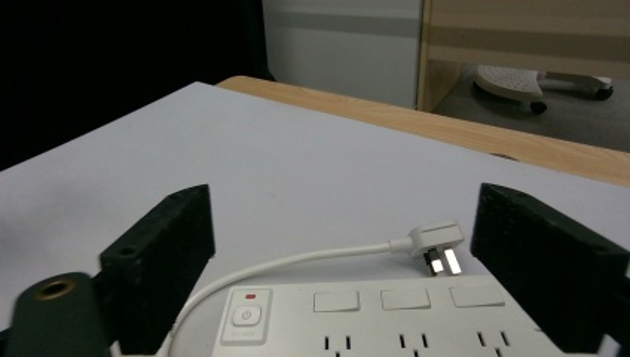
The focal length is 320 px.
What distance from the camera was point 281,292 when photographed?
0.22m

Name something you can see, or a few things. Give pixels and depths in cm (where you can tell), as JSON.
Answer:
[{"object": "power button", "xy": [247, 316], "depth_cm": 20.8}, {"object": "short white cord", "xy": [297, 258]}, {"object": "white plug", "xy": [434, 243], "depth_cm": 23.0}, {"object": "power strip", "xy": [387, 329], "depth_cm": 19.1}]

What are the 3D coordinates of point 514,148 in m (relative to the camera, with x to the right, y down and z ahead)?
(0.240, -0.036, 0.384)

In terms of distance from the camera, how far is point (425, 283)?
0.21m

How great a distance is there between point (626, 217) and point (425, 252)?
0.18 m

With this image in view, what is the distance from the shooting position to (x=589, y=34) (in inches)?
43.25

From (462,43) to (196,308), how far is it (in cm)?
142.0

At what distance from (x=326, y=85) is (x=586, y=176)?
1445 mm

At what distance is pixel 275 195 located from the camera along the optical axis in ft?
1.11

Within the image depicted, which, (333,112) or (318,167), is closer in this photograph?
(318,167)

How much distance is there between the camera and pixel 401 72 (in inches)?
57.15

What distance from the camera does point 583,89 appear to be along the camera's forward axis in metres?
1.63

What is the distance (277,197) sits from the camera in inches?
13.29

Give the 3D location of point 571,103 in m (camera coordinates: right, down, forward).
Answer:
(1.241, -0.361, 1.548)

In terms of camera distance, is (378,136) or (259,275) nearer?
(259,275)

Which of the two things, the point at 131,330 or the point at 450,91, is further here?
the point at 450,91

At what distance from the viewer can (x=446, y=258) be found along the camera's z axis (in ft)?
0.78
